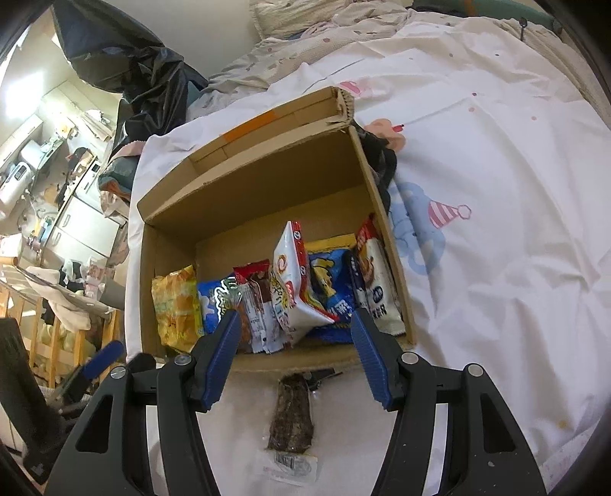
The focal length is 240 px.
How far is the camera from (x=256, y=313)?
9.91 inches

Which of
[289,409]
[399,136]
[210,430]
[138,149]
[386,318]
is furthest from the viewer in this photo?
[138,149]

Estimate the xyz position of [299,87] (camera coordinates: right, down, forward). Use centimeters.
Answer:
(1.2, -47.6, 55.3)

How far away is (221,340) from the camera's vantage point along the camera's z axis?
0.09 meters

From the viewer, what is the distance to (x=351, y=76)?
0.45 meters

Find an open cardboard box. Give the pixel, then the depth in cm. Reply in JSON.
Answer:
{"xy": [264, 183], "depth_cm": 24.3}

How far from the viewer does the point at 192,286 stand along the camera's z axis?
224mm

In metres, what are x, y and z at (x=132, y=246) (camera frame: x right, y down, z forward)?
(-0.373, -0.016, 0.443)

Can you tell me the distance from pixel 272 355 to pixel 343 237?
13.7 cm

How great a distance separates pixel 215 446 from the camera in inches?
8.58

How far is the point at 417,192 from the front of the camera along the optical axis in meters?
0.25

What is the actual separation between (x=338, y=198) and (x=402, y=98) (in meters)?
0.26

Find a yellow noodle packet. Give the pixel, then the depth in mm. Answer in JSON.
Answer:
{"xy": [176, 309], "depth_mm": 210}

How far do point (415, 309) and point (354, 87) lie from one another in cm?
42.7

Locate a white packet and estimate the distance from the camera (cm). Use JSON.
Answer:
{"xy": [294, 282], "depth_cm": 18.4}

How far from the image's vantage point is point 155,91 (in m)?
0.56

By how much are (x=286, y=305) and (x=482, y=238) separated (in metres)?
0.21

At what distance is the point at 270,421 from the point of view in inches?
8.45

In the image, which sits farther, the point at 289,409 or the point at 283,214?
the point at 283,214

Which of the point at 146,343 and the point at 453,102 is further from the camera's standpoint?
the point at 453,102

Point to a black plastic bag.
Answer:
(126, 57)

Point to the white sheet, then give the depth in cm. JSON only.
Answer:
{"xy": [496, 267], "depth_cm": 17.0}
